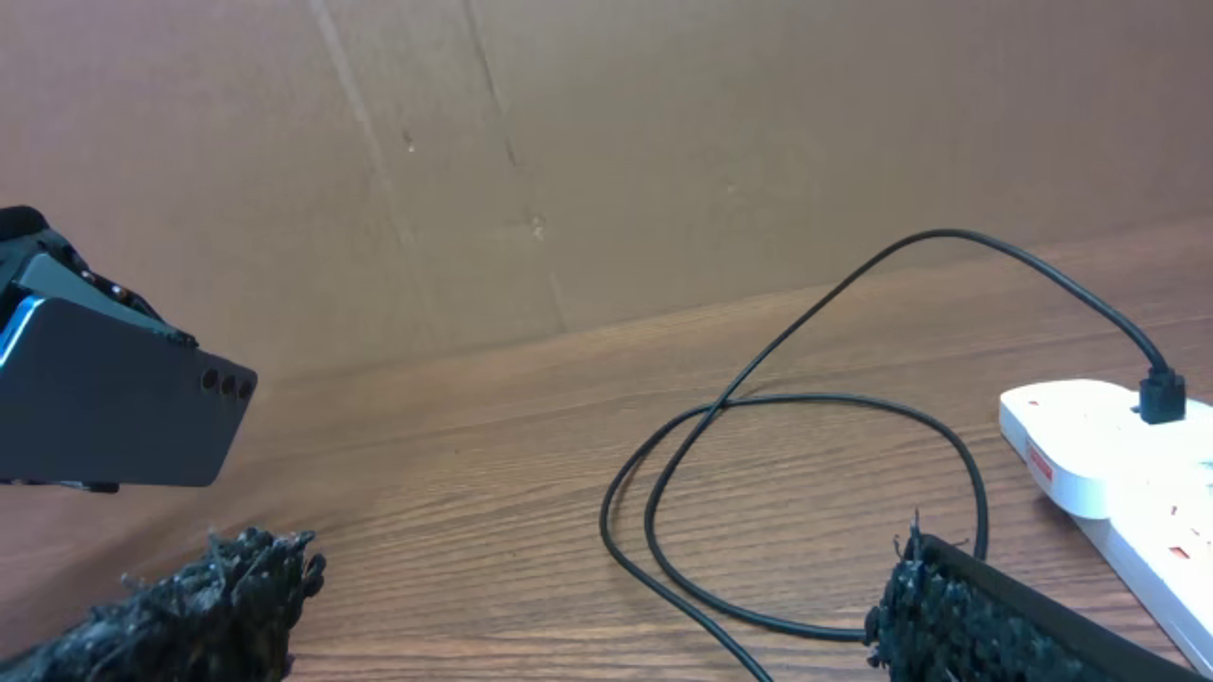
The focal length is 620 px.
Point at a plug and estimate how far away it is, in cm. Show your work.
Location: (1164, 389)
Edge pixels: (1162, 370), (1162, 423)
Size in the image = 423 - 370 = 53 px
Actual size ≈ 2.3 cm
Distance = focal length × actual size / size in the image = 620 × 2.3 / 53 = 26.9 cm
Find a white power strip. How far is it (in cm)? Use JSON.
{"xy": [1122, 470], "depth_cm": 25.6}
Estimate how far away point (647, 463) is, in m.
0.428
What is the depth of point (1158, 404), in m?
0.257
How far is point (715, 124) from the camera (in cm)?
55.9
